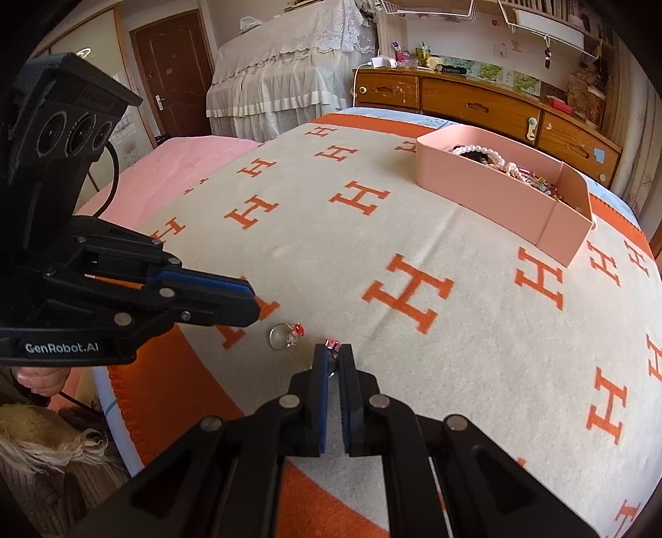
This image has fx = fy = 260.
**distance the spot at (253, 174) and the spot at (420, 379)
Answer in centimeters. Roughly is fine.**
30

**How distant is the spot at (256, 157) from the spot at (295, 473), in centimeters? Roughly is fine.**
38

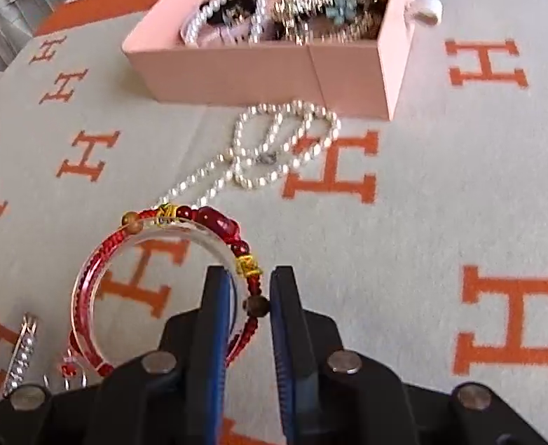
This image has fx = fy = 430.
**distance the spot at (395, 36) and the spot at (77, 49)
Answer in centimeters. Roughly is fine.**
34

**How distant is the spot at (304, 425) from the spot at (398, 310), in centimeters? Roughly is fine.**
10

